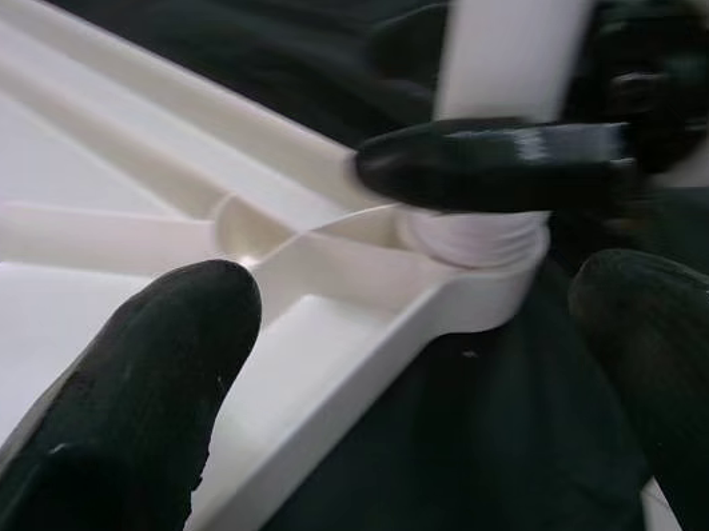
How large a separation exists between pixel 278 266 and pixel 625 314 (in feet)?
0.411

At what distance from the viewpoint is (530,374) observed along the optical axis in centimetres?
19.5

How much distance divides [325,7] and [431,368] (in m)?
0.332

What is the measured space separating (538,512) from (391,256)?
9.2 cm

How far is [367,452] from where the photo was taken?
0.575 ft

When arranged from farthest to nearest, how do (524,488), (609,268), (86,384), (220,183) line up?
1. (220,183)
2. (524,488)
3. (609,268)
4. (86,384)

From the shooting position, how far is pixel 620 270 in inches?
3.41

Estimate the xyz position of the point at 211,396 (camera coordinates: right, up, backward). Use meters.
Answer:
(-0.021, -0.019, -0.080)

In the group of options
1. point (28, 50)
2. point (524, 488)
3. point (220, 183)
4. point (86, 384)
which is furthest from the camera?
point (28, 50)

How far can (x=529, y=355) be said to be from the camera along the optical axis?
20.1cm

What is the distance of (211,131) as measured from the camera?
26.7cm

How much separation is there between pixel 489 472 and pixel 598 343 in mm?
95

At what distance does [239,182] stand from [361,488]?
13.9 centimetres

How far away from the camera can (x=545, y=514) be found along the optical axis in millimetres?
163

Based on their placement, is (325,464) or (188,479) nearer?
(188,479)

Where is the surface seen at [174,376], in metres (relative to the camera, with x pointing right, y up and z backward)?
(-0.023, -0.014, -0.069)

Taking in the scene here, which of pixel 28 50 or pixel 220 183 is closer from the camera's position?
pixel 220 183

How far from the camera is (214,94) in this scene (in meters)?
0.263

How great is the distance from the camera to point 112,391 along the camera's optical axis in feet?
0.203

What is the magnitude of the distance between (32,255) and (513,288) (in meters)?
0.187

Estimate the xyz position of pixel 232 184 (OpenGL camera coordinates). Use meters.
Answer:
(-0.053, 0.035, -0.238)

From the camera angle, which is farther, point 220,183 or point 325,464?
point 220,183

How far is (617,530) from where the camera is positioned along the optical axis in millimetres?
160
